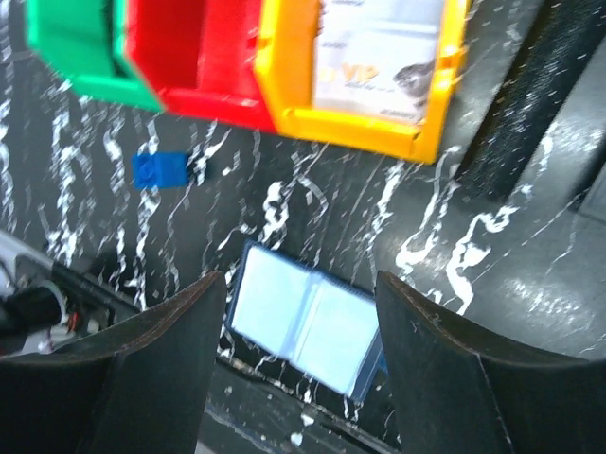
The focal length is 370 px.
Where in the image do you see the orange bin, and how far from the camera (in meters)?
(355,128), 0.259 meters

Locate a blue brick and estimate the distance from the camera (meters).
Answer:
(159, 170), 0.345 meters

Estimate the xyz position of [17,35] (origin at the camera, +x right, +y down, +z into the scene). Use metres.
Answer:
(-0.353, -0.241, 0.454)

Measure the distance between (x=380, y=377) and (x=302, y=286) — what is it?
10.9cm

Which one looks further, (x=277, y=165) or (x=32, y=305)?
(x=32, y=305)

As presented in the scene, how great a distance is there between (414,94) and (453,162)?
5.8 centimetres

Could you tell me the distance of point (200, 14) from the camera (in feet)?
1.08

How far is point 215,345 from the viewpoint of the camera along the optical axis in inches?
5.27

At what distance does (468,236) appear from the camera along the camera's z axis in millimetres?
282

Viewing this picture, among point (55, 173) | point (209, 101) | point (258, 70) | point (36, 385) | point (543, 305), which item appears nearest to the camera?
point (36, 385)

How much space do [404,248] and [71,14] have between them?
1.230 feet

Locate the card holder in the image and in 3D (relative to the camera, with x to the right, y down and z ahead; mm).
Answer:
(303,326), at (0, 90, 348)

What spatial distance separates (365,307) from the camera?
1.046ft

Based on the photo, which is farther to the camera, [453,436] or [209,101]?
[209,101]

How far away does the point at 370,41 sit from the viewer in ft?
0.87

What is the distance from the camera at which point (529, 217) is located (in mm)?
262

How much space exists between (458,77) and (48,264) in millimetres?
555

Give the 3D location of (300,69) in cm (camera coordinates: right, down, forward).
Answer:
(-0.2, -12.0, 27.4)

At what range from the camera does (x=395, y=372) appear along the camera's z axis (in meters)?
0.12

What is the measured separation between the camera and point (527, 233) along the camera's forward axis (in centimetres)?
26.5
